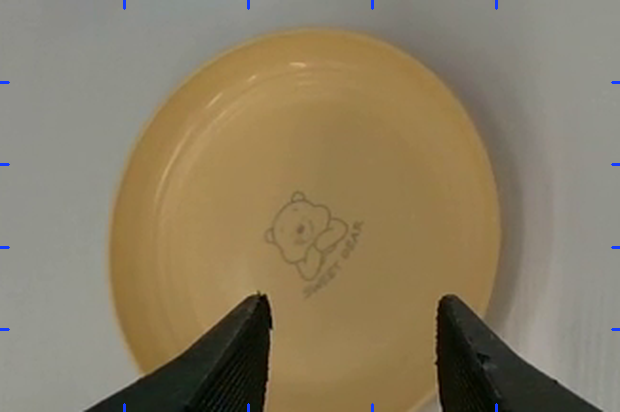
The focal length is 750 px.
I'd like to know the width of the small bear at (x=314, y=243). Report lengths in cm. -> 3 centimetres
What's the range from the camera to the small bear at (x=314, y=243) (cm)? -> 36 centimetres
